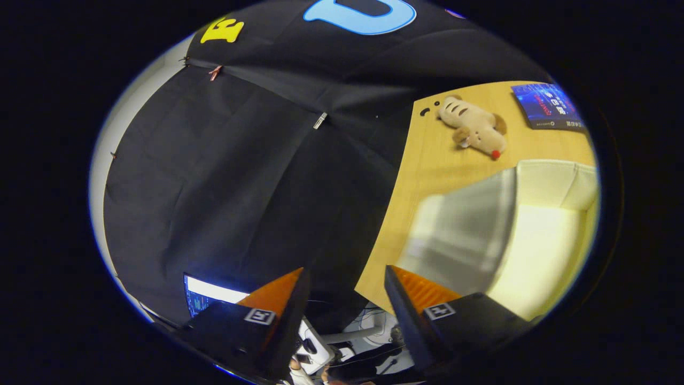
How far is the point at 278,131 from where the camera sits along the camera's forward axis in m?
0.689

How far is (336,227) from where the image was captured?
2.738ft

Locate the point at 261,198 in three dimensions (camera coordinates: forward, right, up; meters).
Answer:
(0.677, -0.361, 0.006)

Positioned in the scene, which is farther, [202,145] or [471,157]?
[202,145]

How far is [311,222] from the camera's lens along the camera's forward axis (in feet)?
2.570

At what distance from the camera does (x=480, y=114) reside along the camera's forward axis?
0.268 m

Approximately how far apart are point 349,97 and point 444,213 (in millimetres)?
697

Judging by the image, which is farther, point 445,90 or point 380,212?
point 380,212

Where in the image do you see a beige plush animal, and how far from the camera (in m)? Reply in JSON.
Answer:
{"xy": [474, 128], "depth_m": 0.279}

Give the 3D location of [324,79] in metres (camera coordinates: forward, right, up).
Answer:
(0.604, -0.101, 0.610)

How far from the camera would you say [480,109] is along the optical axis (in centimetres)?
27.4

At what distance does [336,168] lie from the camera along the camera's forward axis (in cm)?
82.8

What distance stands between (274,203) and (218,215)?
25.9cm

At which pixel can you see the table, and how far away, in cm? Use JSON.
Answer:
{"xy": [427, 160], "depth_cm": 45.0}

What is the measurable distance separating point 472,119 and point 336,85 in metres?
0.611

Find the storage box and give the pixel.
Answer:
(539,235)

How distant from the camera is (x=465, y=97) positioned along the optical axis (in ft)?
1.210

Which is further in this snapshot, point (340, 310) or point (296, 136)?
point (340, 310)

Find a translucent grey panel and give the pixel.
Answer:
[465, 235]

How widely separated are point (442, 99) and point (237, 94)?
874 mm

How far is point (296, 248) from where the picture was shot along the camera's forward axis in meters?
0.750

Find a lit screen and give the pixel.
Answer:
(206, 297)

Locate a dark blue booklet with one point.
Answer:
[548,106]
